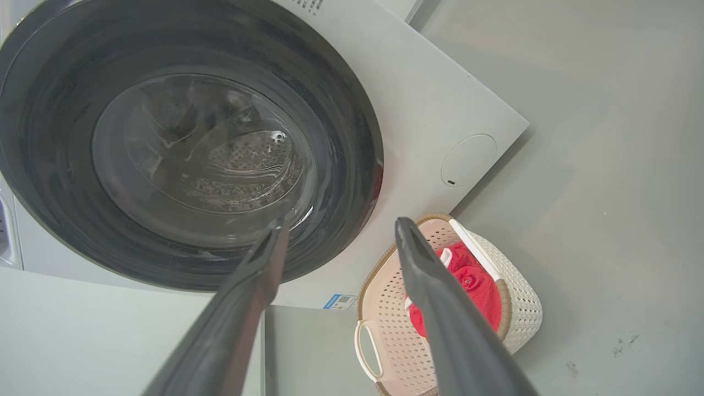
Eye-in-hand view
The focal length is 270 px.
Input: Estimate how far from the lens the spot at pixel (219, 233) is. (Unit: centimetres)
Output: Depth: 50.0cm.
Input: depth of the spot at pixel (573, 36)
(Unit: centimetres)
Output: It's about 45.1cm away.
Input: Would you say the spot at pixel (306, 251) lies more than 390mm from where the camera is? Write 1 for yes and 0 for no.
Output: 1
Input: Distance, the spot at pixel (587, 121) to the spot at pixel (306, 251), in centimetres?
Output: Approximately 50.1cm.
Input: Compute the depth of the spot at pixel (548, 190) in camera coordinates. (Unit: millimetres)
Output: Looks like 432mm.
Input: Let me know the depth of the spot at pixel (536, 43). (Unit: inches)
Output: Depth: 20.3in.
